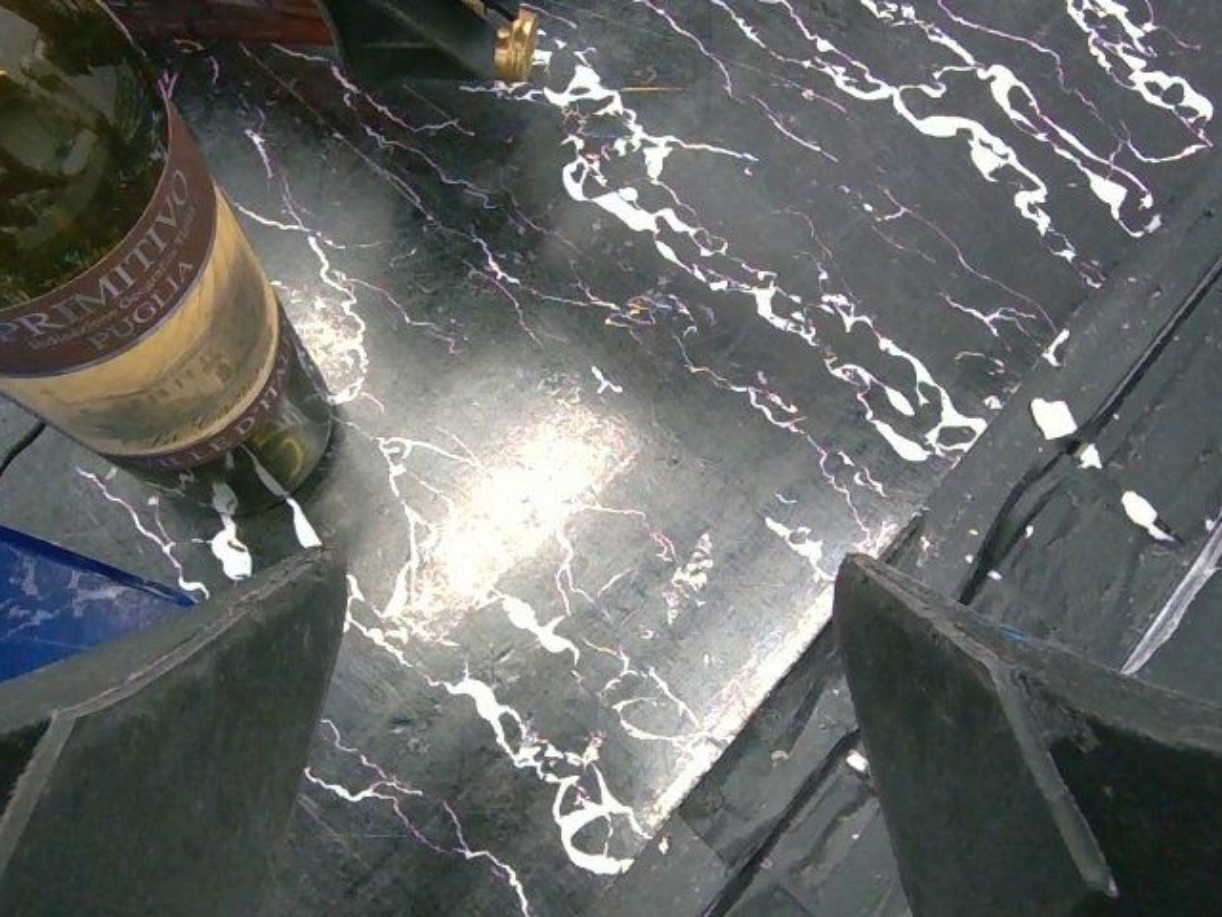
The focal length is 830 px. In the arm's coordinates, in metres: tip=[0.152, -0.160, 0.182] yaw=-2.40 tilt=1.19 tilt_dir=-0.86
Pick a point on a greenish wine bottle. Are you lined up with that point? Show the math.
Greenish wine bottle: at (21, 224)
Spot straight below the gripper: (547, 650)
Error right in the image ≈ -0.104 m
Error up in the image ≈ 0.058 m
Image right, in the arm's axes = (cos(yaw), sin(yaw)) = (cos(-2.40), sin(-2.40)) = (-0.737, -0.675)
Image up, in the arm's axes = (-sin(yaw), cos(yaw)) = (0.675, -0.737)
Move = error right × image right + error up × image up = -0.104 × (-0.737, -0.675) + 0.058 × (0.675, -0.737) = (0.116, 0.027) m
New position = tip + move = (0.152, -0.160) + (0.116, 0.027) = (0.268, -0.133) m
Distance to move = √(0.116² + 0.027²) = 0.119 m
Lined up (within 0.02 m)? 0.119 ≥ 0.02, so no
